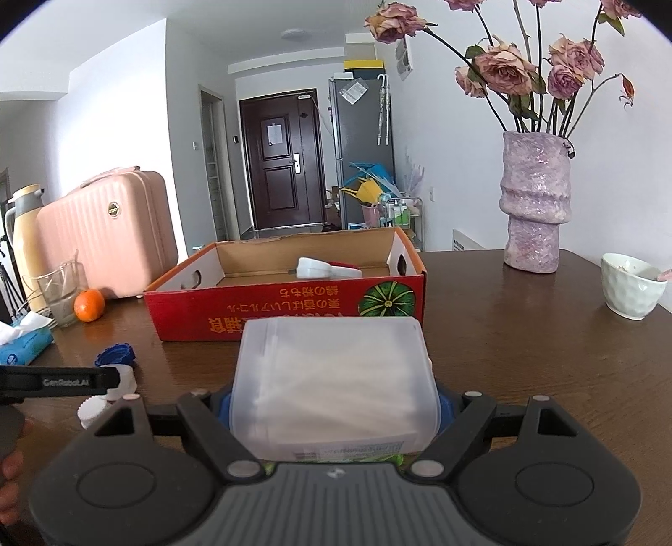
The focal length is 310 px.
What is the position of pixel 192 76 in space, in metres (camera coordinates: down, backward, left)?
(-2.376, -2.360, 1.512)

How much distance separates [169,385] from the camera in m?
0.273

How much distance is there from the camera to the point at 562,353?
25.8 centimetres

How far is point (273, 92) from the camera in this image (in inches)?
146.29

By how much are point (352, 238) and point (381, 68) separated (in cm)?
285.7

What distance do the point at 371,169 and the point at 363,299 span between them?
233.1 centimetres

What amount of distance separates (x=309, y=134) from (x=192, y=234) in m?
2.434

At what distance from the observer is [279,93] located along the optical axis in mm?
3721

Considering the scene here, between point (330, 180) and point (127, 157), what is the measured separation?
289.8 cm

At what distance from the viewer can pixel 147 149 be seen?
7.029ft

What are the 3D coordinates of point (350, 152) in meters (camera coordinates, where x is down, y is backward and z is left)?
(-1.417, -2.691, -0.124)

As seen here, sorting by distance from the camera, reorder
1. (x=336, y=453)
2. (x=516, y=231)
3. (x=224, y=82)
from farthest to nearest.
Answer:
(x=224, y=82) → (x=516, y=231) → (x=336, y=453)

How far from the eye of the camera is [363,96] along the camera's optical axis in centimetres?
241.7

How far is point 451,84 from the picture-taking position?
3.571 feet

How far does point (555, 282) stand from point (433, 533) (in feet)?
1.687

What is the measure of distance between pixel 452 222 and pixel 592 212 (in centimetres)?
96.5

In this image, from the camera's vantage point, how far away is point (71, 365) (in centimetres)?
30.6

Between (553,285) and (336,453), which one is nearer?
(336,453)

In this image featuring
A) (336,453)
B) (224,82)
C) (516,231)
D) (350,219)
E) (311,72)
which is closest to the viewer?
(336,453)

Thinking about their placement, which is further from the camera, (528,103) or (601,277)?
(601,277)

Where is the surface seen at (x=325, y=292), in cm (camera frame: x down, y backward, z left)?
(-1.1, -30.4, 1.1)

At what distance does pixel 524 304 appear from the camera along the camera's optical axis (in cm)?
36.3

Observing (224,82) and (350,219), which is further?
(224,82)
